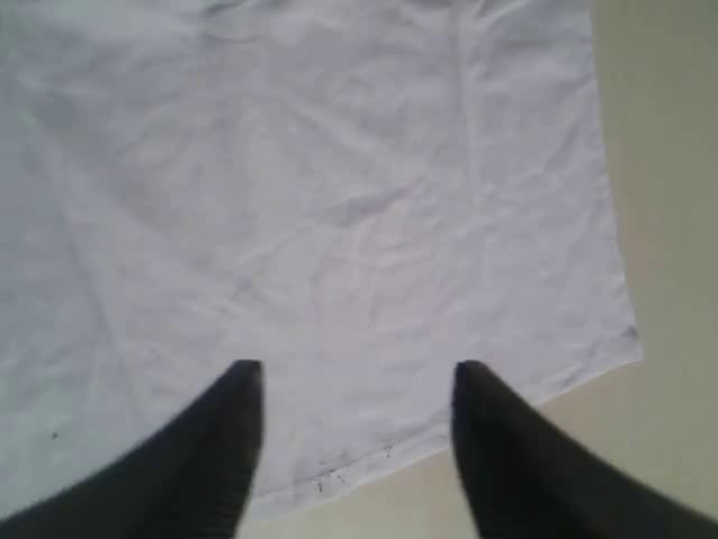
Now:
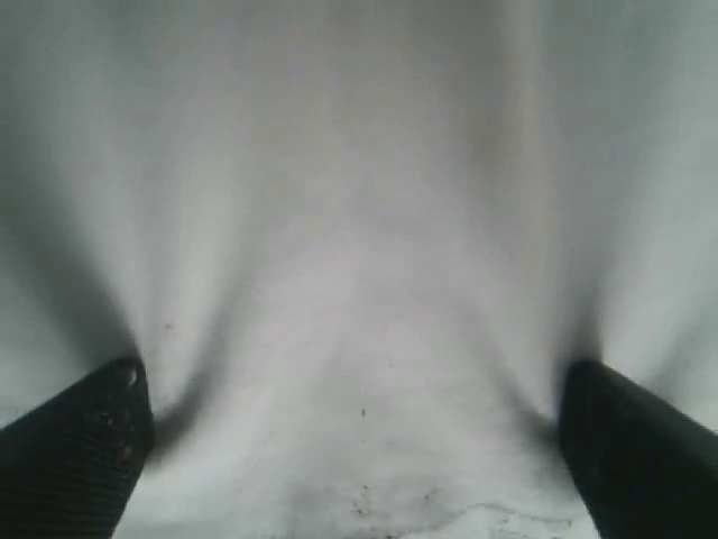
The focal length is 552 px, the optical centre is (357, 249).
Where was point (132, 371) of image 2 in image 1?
on the gripper
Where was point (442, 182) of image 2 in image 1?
[362, 325]
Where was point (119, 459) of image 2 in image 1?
on the gripper
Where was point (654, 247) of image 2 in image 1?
[419, 343]
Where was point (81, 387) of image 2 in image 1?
on the gripper
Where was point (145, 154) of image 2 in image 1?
[276, 318]
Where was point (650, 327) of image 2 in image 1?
[420, 367]
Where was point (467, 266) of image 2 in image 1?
[368, 350]
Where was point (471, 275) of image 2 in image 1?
[369, 353]
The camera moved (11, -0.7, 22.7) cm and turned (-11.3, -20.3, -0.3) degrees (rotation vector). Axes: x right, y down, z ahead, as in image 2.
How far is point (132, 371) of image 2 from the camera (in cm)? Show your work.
Same point in image 1: it moves with the camera, so can't triangulate
Depth ≈ 11.0 cm
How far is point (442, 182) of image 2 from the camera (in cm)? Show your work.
Same point in image 1: (362, 325)
Lens distortion: small
Corrected for the turn = (362, 325) rotated by (11.3, 20.3, 0.3) degrees = (567, 216)
Shift in x = 567 − 442 = 125 px
Pixels from centre = 567 − 357 = 210 px
Depth = (focal length × move right − pixels from centre × move ahead) / shift = (552 × 11 − 210 × 22.7) / 125 = (6072 − 4767) / 125 = 1305 / 125 = 10.4 cm
